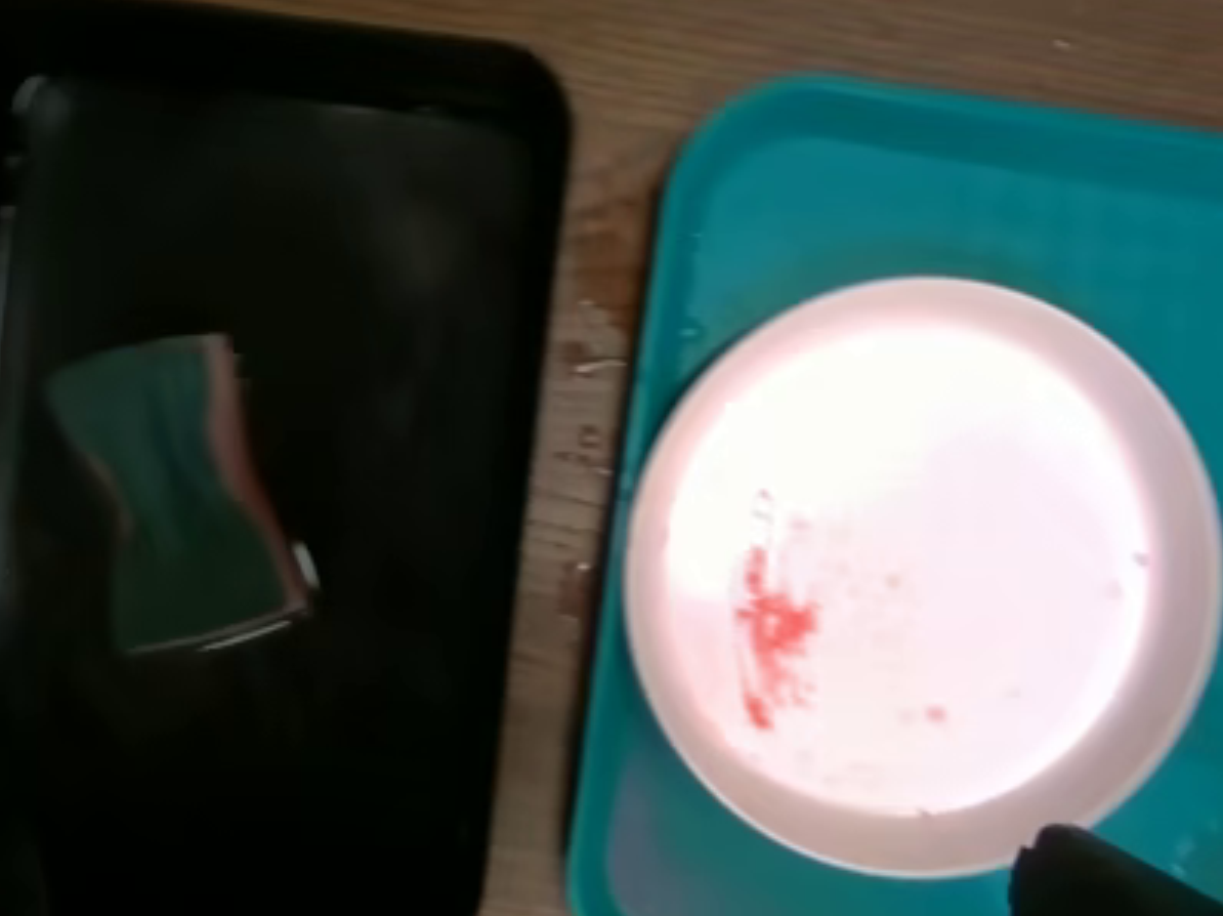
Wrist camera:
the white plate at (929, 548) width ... 7.4 inches.
